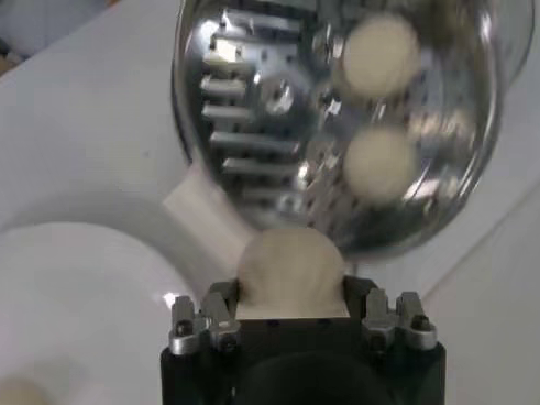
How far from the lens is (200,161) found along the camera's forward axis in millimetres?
287

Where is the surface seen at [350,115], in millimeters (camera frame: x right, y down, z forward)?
(82, -89, 369)

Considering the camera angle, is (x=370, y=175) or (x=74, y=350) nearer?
(x=370, y=175)

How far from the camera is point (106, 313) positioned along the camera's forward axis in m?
0.452

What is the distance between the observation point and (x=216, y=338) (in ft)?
0.484

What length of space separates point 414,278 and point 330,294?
1.334 ft

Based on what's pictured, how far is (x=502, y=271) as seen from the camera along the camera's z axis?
24.74 inches

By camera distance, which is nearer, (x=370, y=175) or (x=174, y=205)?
(x=174, y=205)

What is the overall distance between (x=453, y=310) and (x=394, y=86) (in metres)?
0.436

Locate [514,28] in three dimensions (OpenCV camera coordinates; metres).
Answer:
(0.416, -0.297, 0.600)

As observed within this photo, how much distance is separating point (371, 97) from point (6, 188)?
1.380 feet

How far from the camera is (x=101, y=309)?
45.0 centimetres

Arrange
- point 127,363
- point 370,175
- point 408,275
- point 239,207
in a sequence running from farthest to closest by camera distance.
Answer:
point 408,275, point 127,363, point 370,175, point 239,207

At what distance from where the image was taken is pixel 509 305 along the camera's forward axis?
2.092 ft

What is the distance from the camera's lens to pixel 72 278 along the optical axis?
438 mm

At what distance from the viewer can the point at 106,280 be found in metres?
0.448

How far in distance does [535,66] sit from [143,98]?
65.9cm

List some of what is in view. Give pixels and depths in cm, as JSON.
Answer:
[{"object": "held bun", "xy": [289, 267], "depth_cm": 22.9}]
